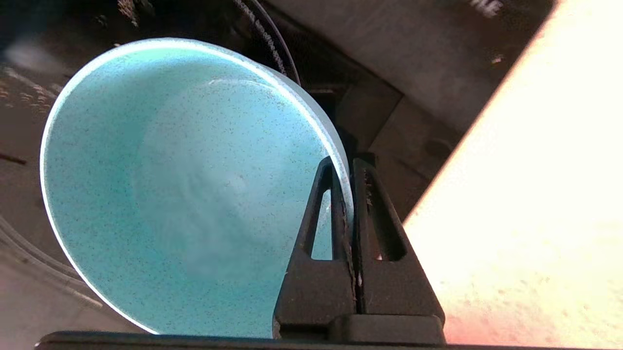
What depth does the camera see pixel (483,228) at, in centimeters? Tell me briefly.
Along the camera's viewing axis, pixel (483,228) is 18.3 centimeters out.
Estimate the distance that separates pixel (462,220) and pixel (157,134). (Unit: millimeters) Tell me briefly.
A straight line from pixel (462,220) to pixel (157,134) would be 193 millimeters long.
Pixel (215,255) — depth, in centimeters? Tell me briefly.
The range from the camera to pixel (215,255) is 21.6 centimeters.
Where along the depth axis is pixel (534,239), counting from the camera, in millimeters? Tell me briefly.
Relative to the camera, pixel (534,239) sits at a depth of 188 millimeters.
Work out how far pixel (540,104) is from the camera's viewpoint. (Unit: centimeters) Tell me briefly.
Along the camera's viewing axis, pixel (540,104) is 17.1 centimeters out.
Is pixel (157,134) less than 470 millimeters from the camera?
Yep
